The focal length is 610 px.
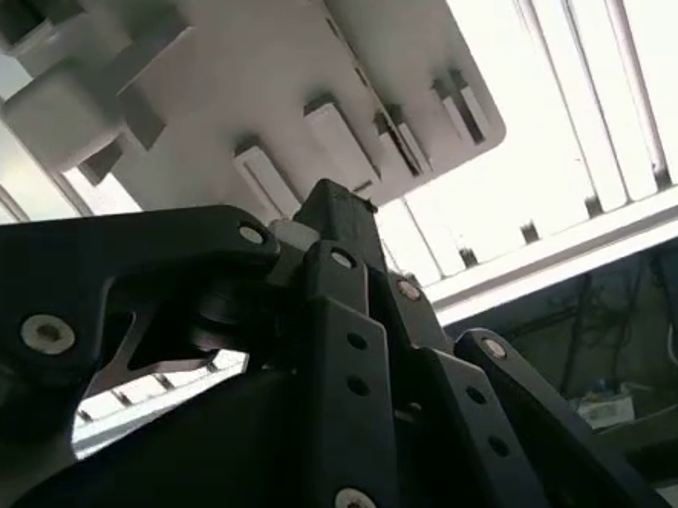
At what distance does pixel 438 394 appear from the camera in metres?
0.096

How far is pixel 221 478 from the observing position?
7.0 cm

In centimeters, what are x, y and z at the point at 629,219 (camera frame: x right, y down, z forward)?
(17.5, -2.1, 37.8)

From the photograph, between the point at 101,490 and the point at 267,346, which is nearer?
the point at 101,490

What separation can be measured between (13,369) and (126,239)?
0.033 meters

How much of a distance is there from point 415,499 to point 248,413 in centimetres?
2.5

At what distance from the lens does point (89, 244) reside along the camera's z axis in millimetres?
90

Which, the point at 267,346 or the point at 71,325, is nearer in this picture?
the point at 71,325

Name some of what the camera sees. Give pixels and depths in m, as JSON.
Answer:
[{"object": "tray", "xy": [221, 22], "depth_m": 0.305}]

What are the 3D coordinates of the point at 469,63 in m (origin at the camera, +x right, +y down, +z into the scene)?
(0.068, -0.100, 0.321)

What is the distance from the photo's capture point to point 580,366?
57.68 inches

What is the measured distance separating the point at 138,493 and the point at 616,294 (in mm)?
1442

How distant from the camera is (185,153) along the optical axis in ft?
1.122

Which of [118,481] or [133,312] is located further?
[133,312]

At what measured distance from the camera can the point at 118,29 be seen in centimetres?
30.5

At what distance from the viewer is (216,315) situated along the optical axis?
111 millimetres

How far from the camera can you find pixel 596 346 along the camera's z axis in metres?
1.434

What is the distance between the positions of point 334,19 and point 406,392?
0.802 feet
